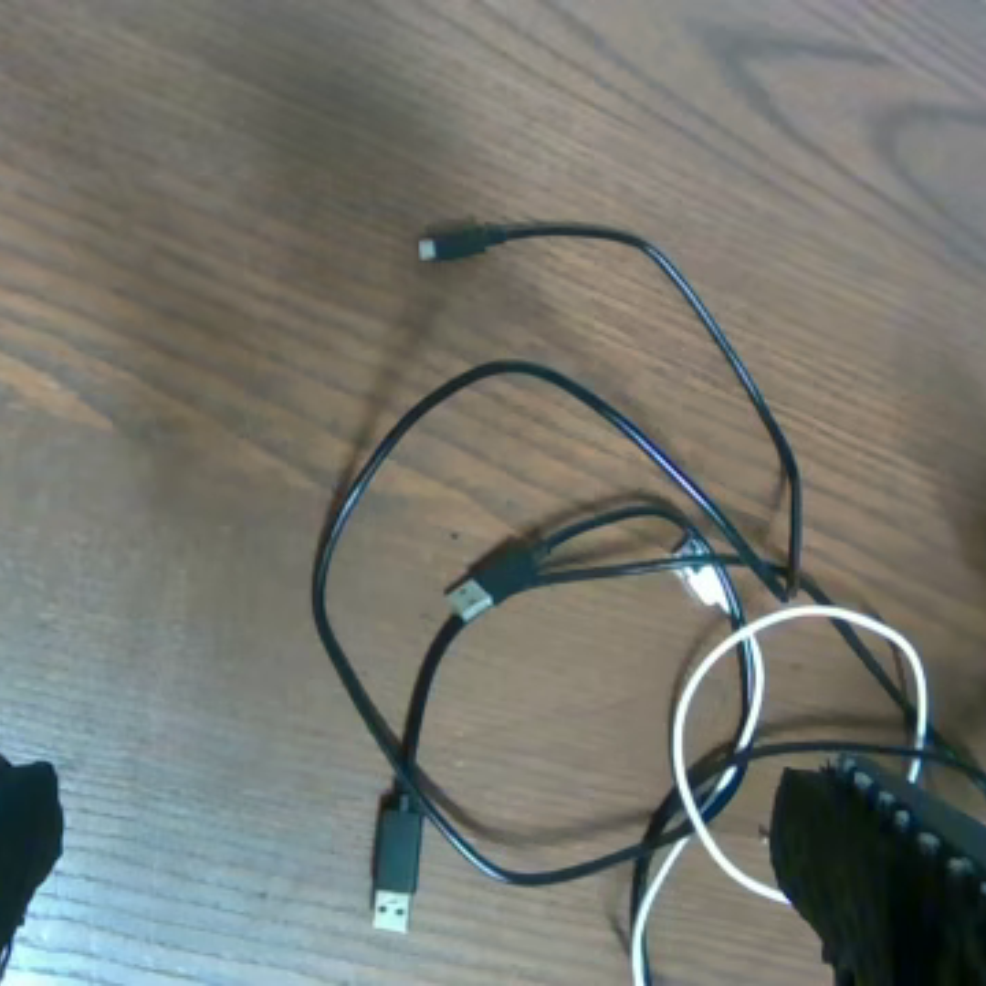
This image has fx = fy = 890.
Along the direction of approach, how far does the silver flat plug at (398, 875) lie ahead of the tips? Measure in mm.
approximately 149 mm
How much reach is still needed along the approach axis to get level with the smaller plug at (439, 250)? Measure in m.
approximately 0.280 m
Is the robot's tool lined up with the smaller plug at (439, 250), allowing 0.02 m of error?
yep
